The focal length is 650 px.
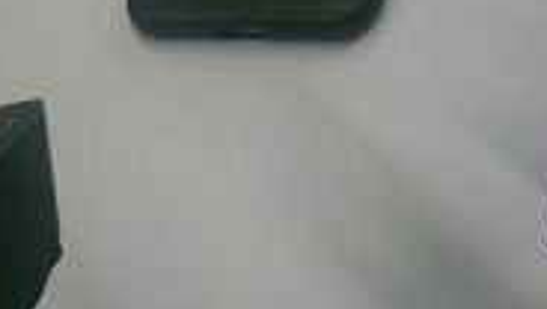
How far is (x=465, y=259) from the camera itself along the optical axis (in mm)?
143

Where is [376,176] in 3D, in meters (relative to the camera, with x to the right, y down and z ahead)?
(0.025, 0.005, 0.158)

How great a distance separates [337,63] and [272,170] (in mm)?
35

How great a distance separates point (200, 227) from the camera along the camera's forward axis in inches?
6.49

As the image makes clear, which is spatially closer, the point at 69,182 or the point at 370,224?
the point at 370,224

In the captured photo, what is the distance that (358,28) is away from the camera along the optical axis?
0.575 ft

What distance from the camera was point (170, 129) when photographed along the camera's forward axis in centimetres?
18.1

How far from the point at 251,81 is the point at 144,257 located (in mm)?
56

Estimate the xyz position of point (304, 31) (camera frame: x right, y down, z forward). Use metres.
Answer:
(0.008, -0.034, 0.177)

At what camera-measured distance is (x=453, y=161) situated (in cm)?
15.4

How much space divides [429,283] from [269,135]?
5.6 centimetres

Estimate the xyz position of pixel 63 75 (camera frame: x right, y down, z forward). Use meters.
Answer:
(-0.066, -0.025, 0.201)

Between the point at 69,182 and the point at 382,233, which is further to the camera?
the point at 69,182

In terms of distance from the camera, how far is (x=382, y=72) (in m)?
0.170

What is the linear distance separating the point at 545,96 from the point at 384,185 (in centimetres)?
4.4

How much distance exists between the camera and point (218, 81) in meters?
0.184

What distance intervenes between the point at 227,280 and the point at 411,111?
62 millimetres

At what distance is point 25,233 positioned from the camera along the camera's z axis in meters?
0.089

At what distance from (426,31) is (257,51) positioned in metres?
0.047

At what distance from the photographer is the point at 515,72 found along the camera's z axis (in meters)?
0.160
